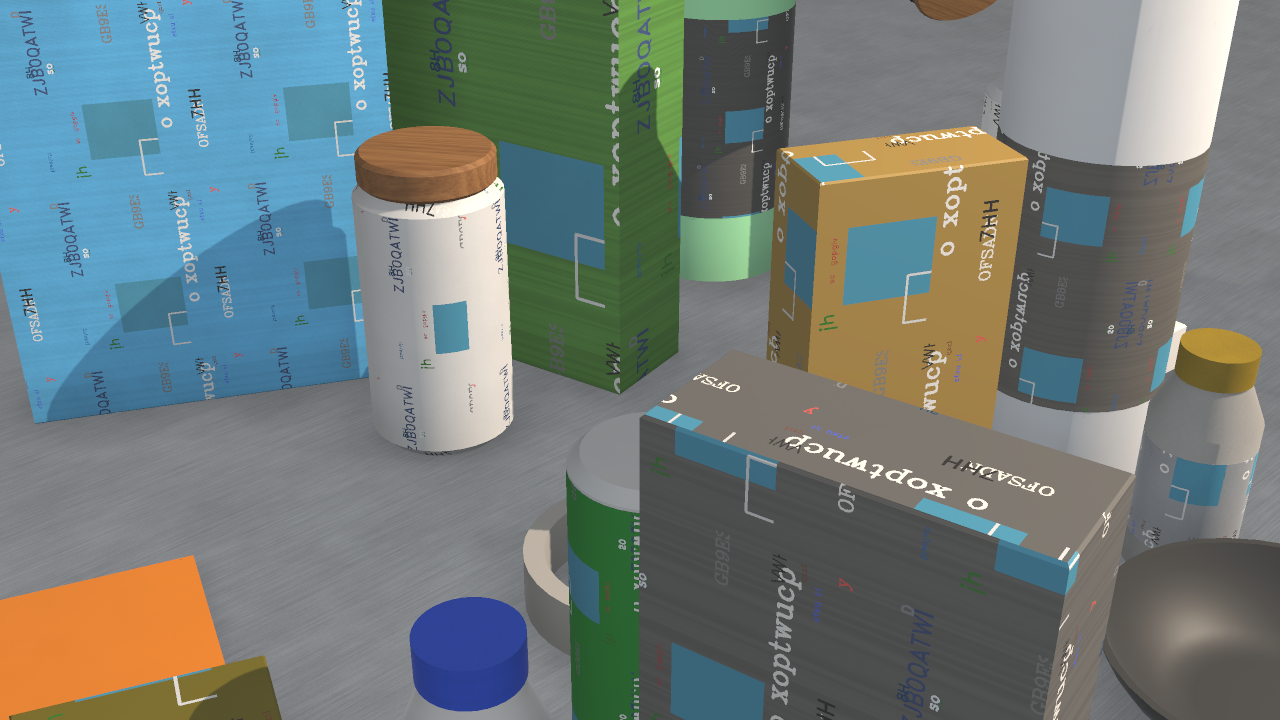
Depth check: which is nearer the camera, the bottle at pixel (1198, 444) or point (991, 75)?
The bottle at pixel (1198, 444).
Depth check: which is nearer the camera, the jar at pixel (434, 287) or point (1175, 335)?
The jar at pixel (434, 287).
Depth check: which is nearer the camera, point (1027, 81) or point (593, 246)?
Point (1027, 81).
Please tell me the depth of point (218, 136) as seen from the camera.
66.6 centimeters.
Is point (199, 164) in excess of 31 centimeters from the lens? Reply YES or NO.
YES.
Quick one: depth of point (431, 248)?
62.3 centimeters.
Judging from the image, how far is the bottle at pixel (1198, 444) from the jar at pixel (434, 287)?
32.1 centimeters.
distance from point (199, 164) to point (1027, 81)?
37.2 centimeters.
